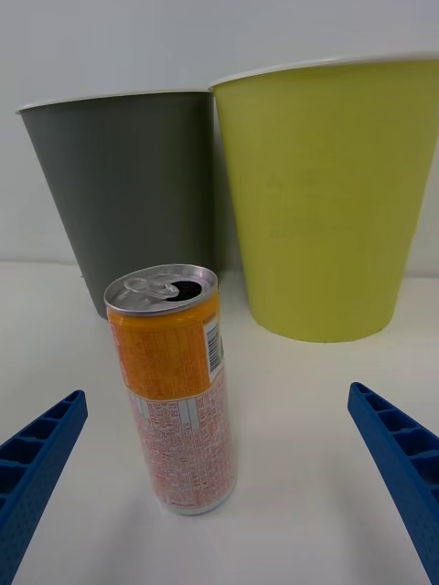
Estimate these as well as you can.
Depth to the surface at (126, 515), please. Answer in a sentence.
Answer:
The depth is 20.5 cm.
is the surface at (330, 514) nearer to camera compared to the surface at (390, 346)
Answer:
yep
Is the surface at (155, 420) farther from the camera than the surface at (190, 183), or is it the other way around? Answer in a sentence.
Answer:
It would be the surface at (190, 183).
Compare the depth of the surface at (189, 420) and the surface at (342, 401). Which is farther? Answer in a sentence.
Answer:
The surface at (342, 401) is the farther one.
